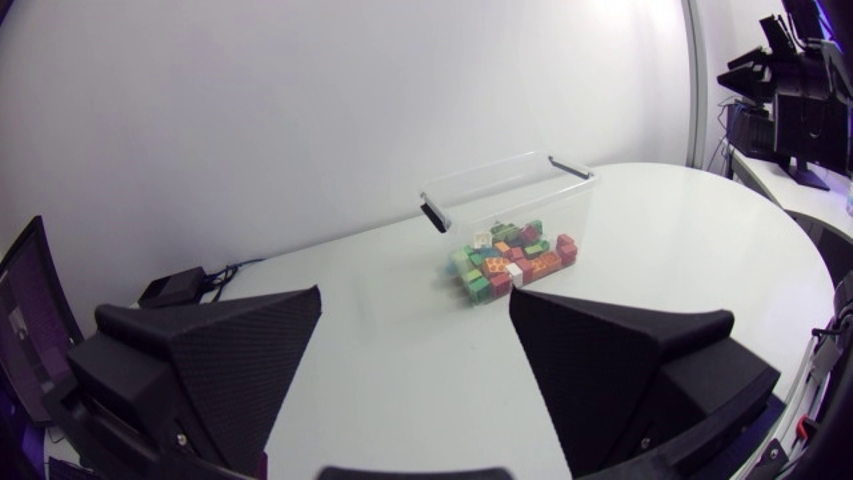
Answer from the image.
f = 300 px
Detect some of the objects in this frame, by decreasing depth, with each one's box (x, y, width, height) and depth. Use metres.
colorful toy block: [538, 251, 24, 22], 0.497 m
colorful toy block: [557, 244, 21, 23], 0.497 m
colorful toy block: [530, 257, 19, 24], 0.491 m
colorful toy block: [489, 273, 23, 26], 0.480 m
colorful toy block: [466, 277, 24, 26], 0.480 m
colorful toy block: [481, 257, 28, 20], 0.454 m
colorful toy block: [520, 225, 20, 20], 0.438 m
clear plastic container: [421, 152, 175, 152], 0.414 m
colorful toy block: [473, 232, 19, 17], 0.413 m

